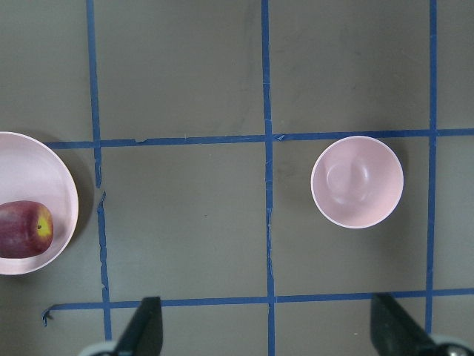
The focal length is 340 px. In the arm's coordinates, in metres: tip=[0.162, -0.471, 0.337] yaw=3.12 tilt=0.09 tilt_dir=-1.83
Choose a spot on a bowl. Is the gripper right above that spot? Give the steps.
Bowl: pixel (358, 172)
Spot straight below the gripper: (244, 214)
Offset right in the picture ≈ 0.162 m
Offset up in the picture ≈ 0.058 m
Picture right, in the arm's axes = (cos(yaw), sin(yaw)) = (cos(3.12), sin(3.12)) = (-1.000, 0.022)
Picture up, in the arm's axes = (-sin(yaw), cos(yaw)) = (-0.022, -1.000)
Move = offset right × picture right + offset up × picture up = 0.162 × (-1.000, 0.022) + 0.058 × (-0.022, -1.000) = (-0.163, -0.054) m
Target = tip + move = (0.162, -0.471) + (-0.163, -0.054) = (-0.001, -0.525) m
Length of the move = √((-0.163)² + (-0.054)²) = 0.172 m
Lined up (within 0.02 m)? 0.172 ≥ 0.02, so no
